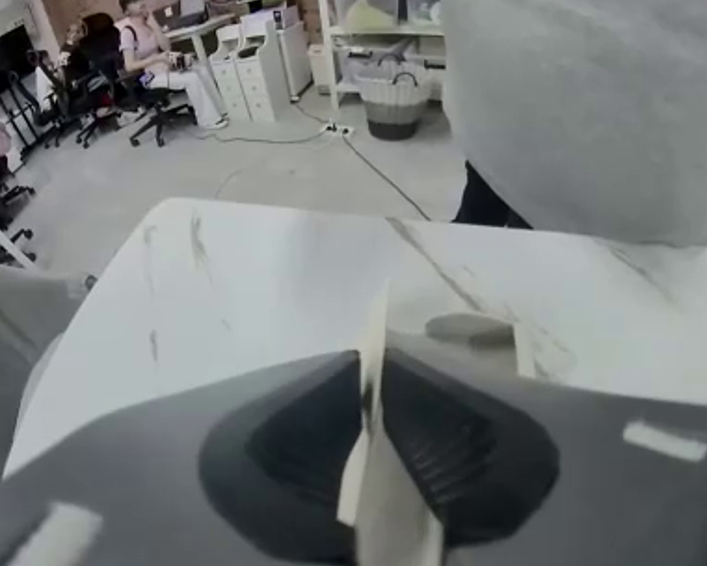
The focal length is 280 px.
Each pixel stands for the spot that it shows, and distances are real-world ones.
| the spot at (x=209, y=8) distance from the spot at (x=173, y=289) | 305.7 cm. |
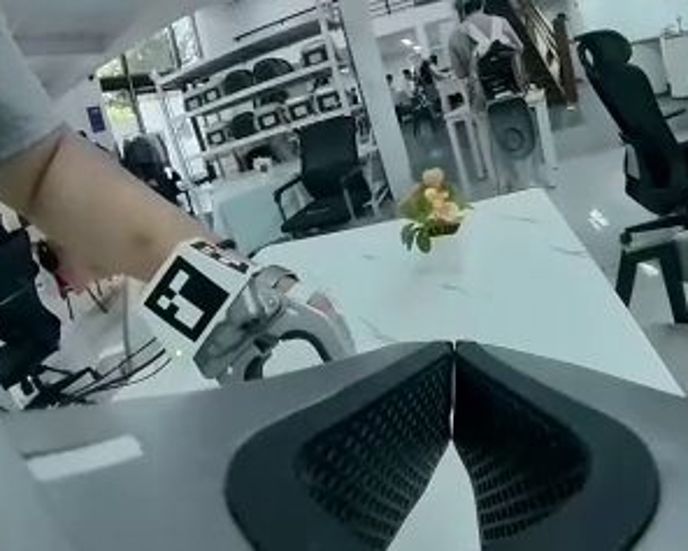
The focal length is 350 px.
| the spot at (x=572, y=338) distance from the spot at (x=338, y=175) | 230.8 cm. |
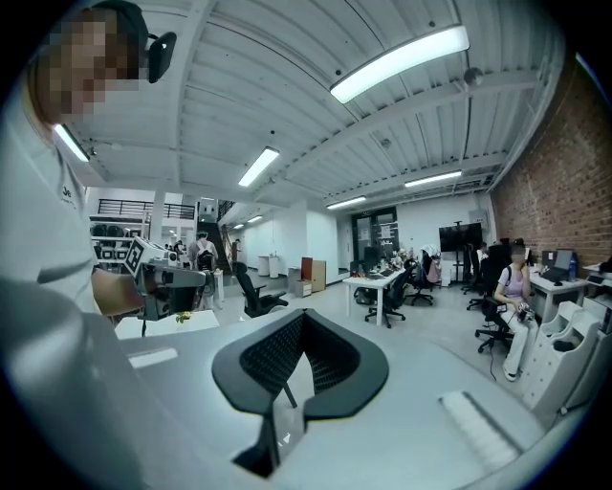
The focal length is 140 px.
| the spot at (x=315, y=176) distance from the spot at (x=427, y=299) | 369.5 cm. |
